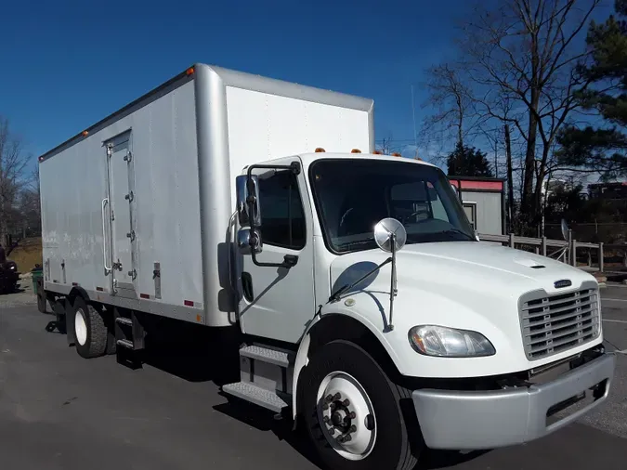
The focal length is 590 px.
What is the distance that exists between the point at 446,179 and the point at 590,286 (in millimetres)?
1713

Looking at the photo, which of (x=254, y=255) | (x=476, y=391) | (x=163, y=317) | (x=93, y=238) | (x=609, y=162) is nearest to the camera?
(x=476, y=391)

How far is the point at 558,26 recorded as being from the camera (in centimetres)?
2680

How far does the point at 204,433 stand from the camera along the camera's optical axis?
5.37 metres

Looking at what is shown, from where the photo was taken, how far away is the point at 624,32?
2508cm

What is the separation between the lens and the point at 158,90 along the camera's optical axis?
6.21 metres

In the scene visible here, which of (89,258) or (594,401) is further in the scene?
(89,258)

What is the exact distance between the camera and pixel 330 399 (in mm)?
4125

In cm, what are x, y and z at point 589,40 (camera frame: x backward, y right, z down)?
(-2600, 1225, -864)

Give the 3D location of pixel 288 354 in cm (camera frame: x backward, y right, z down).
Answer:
(-487, -21, 99)

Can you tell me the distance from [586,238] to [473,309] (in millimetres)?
24467

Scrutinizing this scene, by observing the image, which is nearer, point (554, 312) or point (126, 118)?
point (554, 312)

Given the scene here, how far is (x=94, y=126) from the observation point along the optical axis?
7.85 metres

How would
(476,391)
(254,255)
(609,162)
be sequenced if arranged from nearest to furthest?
(476,391), (254,255), (609,162)

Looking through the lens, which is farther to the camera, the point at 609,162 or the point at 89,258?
the point at 609,162

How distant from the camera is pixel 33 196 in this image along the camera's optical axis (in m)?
44.2

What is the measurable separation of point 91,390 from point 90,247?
6.95 ft

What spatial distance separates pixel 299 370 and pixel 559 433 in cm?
240

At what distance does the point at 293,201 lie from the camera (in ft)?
15.6

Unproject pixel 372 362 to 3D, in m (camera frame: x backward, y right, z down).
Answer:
(-3.84, 0.38, 0.84)

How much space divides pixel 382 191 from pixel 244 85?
180cm

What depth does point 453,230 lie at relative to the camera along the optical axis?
16.5 feet

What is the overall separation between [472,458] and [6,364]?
23.8ft
